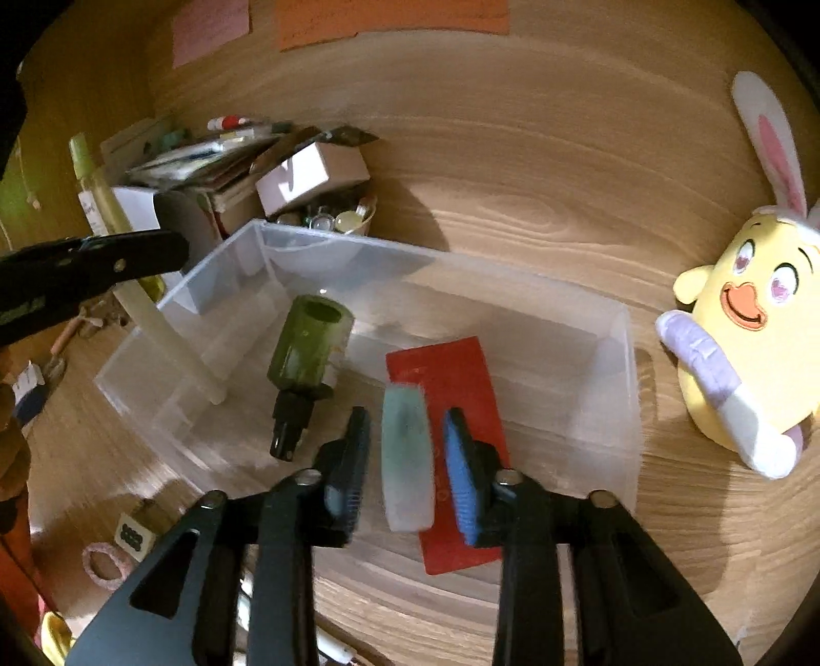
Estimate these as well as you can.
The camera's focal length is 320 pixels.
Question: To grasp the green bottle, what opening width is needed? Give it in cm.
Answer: I'd say 3.7cm.

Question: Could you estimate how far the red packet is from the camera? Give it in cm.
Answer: Roughly 17.5cm.

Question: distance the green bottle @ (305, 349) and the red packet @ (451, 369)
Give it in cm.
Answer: My estimate is 8.1cm.

